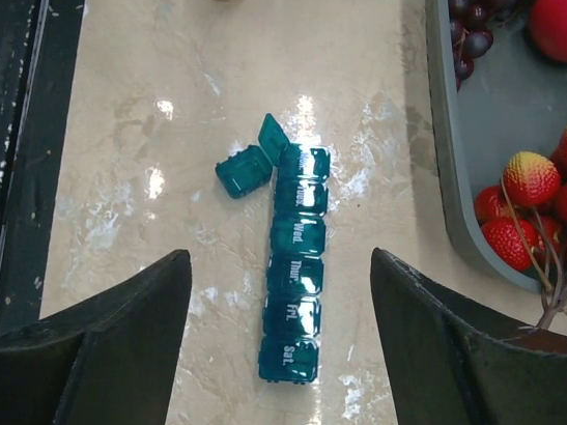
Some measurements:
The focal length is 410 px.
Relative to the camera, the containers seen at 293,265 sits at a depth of 29.2 cm.
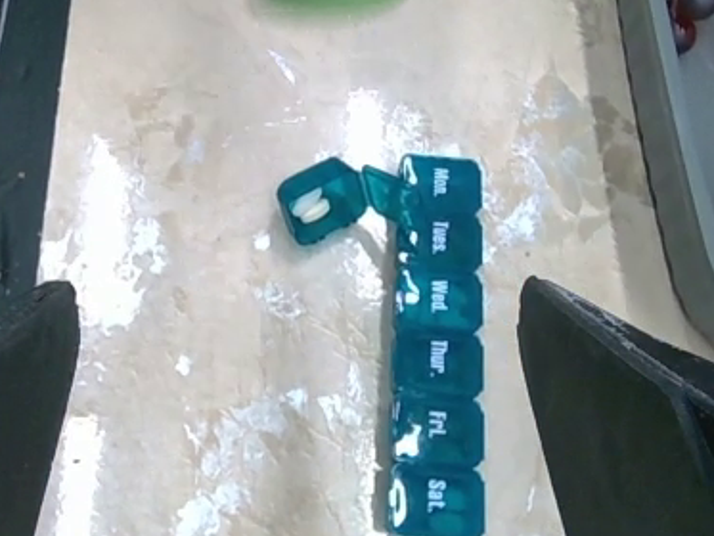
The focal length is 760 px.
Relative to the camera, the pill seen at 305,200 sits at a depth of 35.1 cm.
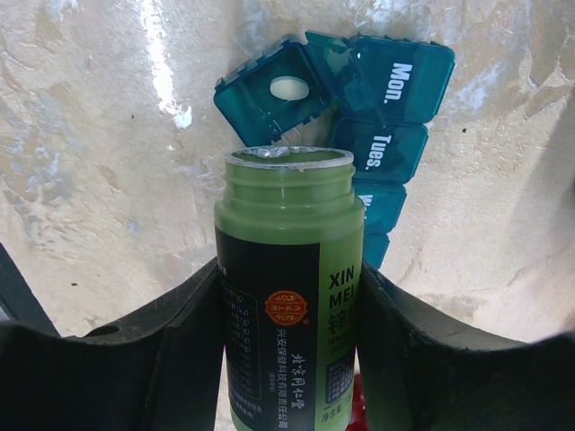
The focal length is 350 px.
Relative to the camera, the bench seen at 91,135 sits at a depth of 15.6 cm.
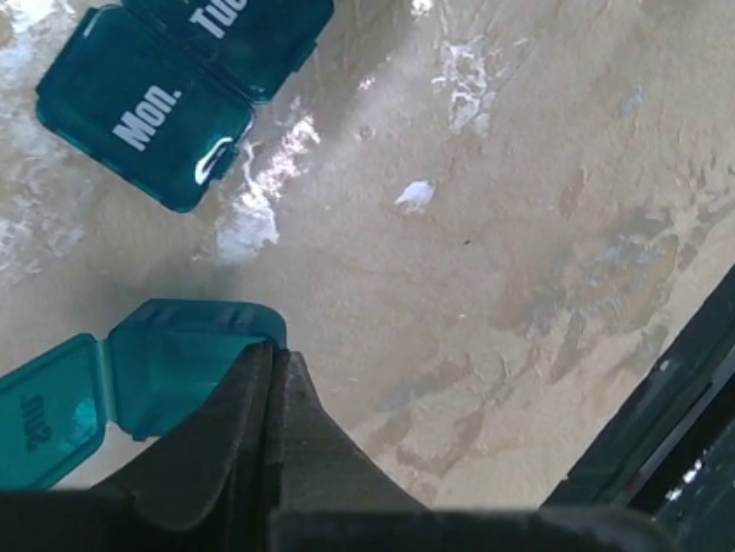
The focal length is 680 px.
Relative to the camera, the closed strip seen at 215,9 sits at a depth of 13.3 cm.
